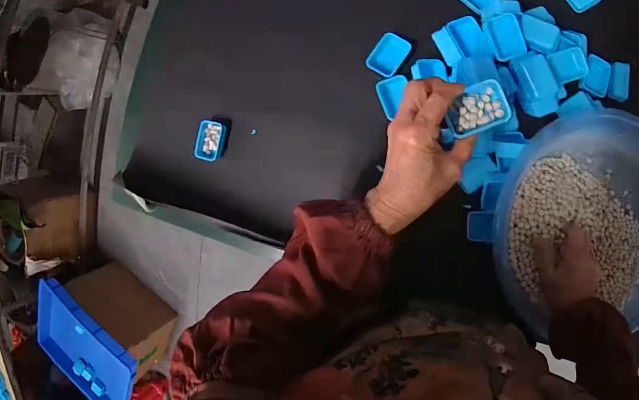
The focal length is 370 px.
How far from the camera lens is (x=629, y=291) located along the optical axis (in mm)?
384

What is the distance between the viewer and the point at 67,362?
1271 mm

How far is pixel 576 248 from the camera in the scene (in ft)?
1.198

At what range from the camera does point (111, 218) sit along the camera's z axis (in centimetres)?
147.1

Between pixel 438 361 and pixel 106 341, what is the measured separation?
51.69 inches

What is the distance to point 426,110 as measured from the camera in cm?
28.0

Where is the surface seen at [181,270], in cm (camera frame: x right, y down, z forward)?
(-58.2, 26.9, 145.1)

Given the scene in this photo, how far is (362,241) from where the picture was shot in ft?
0.969

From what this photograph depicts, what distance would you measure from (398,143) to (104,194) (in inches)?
62.67

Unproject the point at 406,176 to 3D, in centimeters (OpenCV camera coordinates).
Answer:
(6.8, -1.9, 28.9)

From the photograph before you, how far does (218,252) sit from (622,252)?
4.159ft

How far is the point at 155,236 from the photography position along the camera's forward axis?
1424mm

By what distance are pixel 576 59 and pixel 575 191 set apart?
7.20 inches

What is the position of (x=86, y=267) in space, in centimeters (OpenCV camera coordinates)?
(-114.1, 27.0, 152.2)

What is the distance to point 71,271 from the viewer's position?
1.472 m

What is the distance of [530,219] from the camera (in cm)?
41.3
